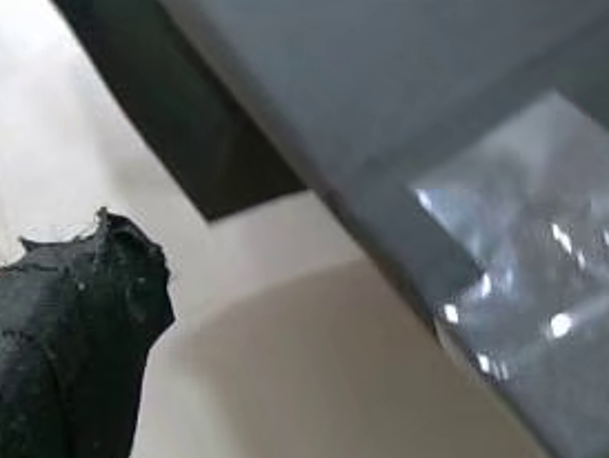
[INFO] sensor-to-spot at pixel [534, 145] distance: 257 mm
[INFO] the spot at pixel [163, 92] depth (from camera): 806 mm
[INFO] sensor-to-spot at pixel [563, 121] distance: 260 mm
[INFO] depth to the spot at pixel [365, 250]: 267 mm
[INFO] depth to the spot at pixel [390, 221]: 260 mm
